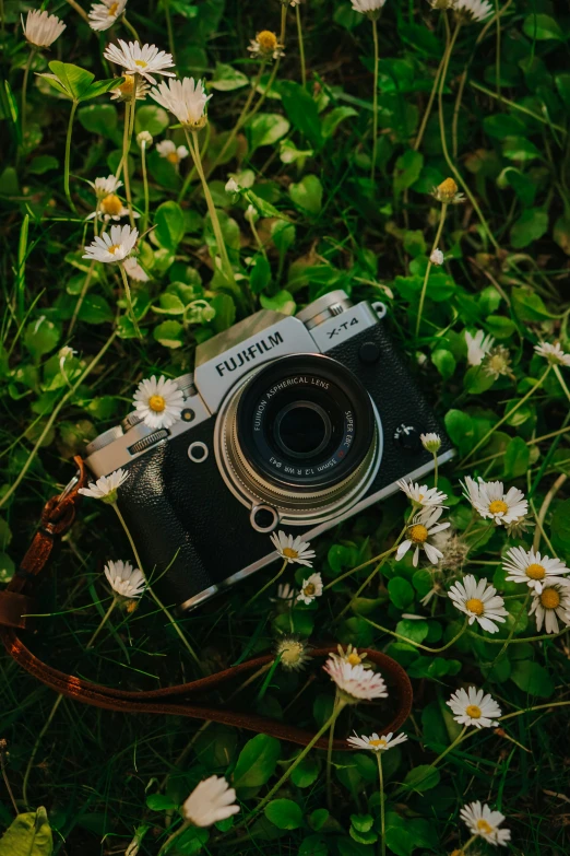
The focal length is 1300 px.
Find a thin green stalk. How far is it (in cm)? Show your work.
Position in the image: (152, 593)
Opposite edges: (110, 503), (202, 669)
Size in pixels = √((202 − 110)² + (669 − 503)²) = 190 px
True size ≈ 7.5 cm
Distance = focal length × true size ÷ size in pixels = 1300 × 7.5 ÷ 190 = 51.3 cm
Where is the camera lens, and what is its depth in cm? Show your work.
Position in the image: (303, 429)
Opposite edges: (285, 453), (318, 405)
Size in pixels = √((318 − 285)² + (453 − 405)²) = 58 px
True size ≈ 2.3 cm
Distance = focal length × true size ÷ size in pixels = 1300 × 2.3 ÷ 58 = 51.6 cm
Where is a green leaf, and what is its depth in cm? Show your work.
Position in the image: (301, 112)
Opposite edges: (285, 80), (320, 147)
Size in pixels = √((320 − 285)² + (147 − 80)²) = 76 px
True size ≈ 3.2 cm
Distance = focal length × true size ÷ size in pixels = 1300 × 3.2 ÷ 76 = 54.7 cm
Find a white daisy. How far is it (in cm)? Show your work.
Position in the image: (140, 59)
Opposite edges: (105, 49), (173, 71)
Size in pixels = √((173 − 105)² + (71 − 49)²) = 71 px
True size ≈ 2.6 cm
Distance = focal length × true size ÷ size in pixels = 1300 × 2.6 ÷ 71 = 47.6 cm
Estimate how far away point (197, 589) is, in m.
0.500
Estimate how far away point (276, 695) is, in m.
0.527
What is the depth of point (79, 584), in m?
0.541
